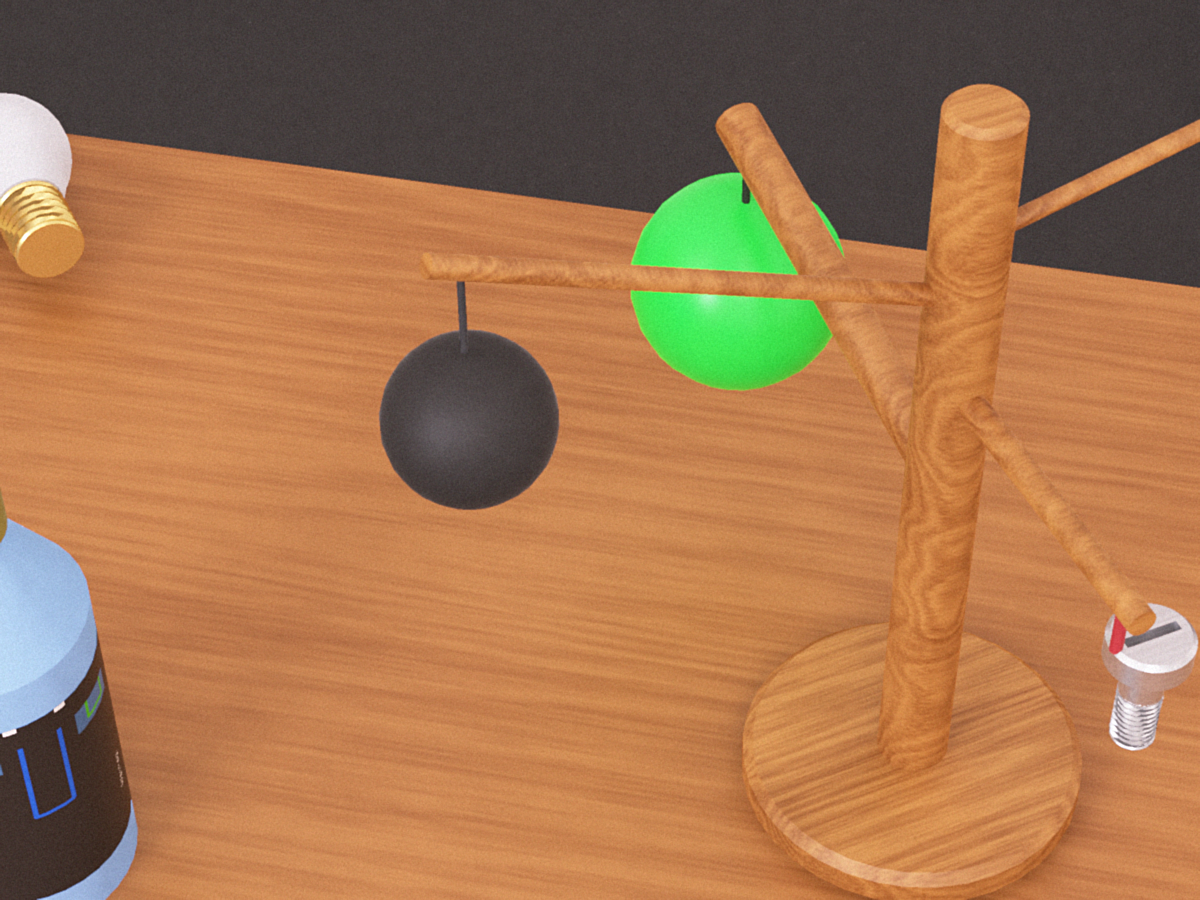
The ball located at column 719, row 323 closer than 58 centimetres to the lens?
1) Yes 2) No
2
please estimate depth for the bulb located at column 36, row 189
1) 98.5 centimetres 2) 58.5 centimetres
1
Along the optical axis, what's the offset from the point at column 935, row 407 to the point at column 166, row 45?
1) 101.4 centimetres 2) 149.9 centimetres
2
